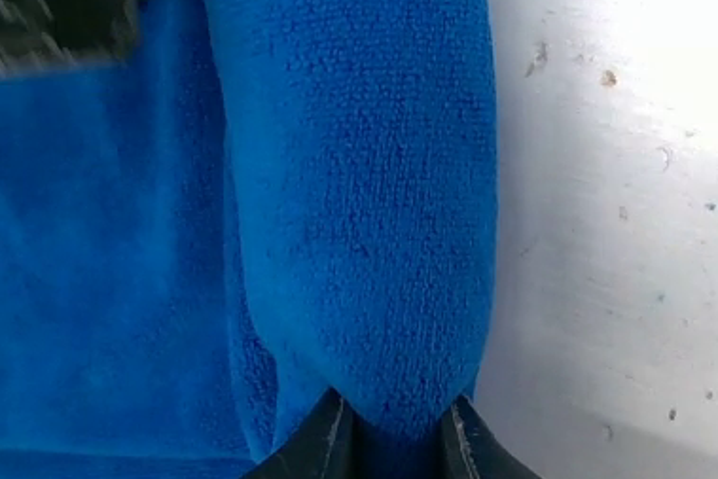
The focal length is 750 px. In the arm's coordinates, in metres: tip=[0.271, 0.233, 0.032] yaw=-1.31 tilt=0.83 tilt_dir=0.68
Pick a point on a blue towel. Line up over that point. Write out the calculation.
Blue towel: at (211, 230)
Spot straight below the gripper: (441, 382)
Gap right in the image: about -0.053 m
Gap up in the image: about 0.035 m
Image right, in the arm's axes = (cos(yaw), sin(yaw)) = (cos(-1.31), sin(-1.31)) = (0.258, -0.966)
Image up, in the arm's axes = (-sin(yaw), cos(yaw)) = (0.966, 0.258)
Move = gap right * image right + gap up * image up = -0.053 * (0.258, -0.966) + 0.035 * (0.966, 0.258) = (0.020, 0.060) m
New position = tip + move = (0.271, 0.233) + (0.020, 0.060) = (0.291, 0.293) m
Distance to move = sqrt(0.020^2 + 0.060^2) = 0.063 m
Lined up before the move (within 0.02 m)? 0.063 >= 0.02, so no
